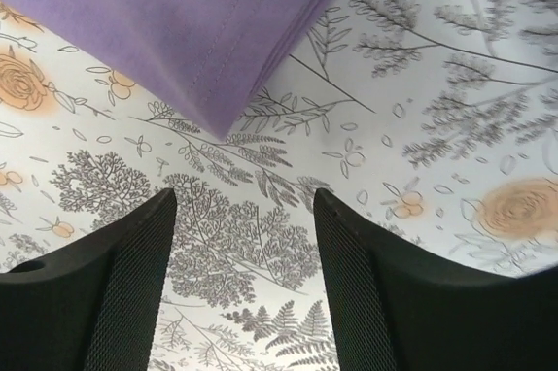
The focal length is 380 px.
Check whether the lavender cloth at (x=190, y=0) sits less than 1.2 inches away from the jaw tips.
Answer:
no
